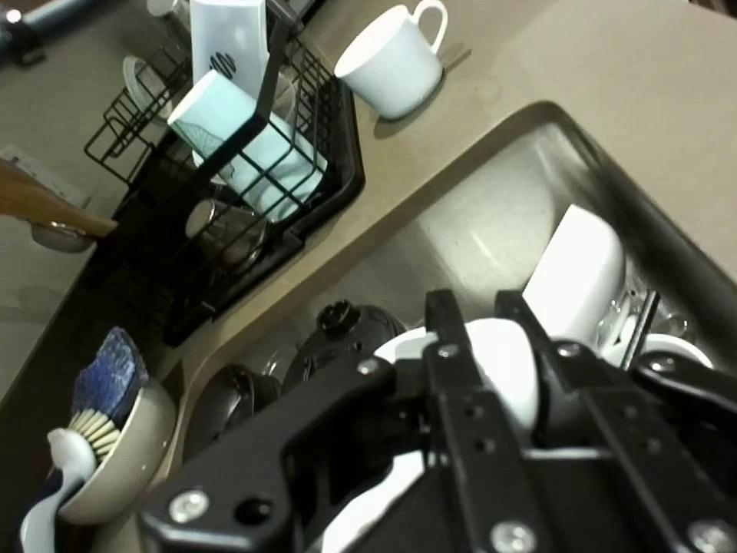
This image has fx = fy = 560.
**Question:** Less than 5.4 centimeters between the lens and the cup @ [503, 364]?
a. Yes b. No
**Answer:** b

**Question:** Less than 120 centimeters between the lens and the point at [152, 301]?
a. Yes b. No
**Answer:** a

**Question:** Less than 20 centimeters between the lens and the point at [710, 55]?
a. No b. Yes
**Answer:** a

